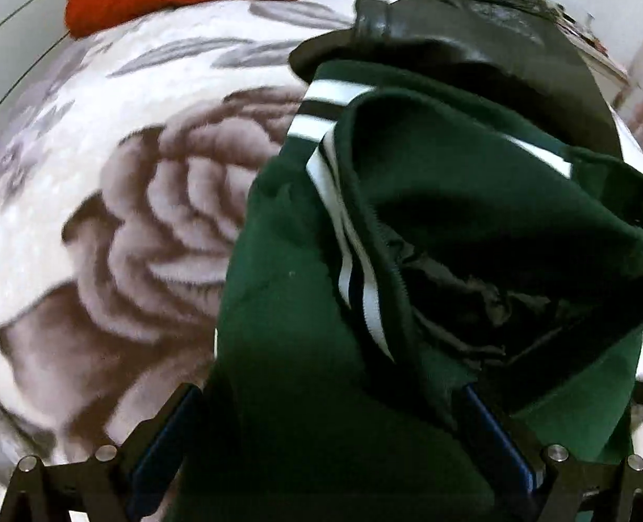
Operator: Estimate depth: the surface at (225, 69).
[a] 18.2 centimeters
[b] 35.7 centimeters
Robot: b
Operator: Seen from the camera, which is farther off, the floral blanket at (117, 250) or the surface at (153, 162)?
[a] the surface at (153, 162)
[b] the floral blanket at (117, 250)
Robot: a
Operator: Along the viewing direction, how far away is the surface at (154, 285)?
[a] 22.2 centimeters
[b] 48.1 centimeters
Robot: a
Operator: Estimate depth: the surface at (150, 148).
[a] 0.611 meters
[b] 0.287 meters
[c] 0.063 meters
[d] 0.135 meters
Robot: b
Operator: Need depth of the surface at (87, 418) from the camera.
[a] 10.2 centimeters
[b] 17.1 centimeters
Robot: b
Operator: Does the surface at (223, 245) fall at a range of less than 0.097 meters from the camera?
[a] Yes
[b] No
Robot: b
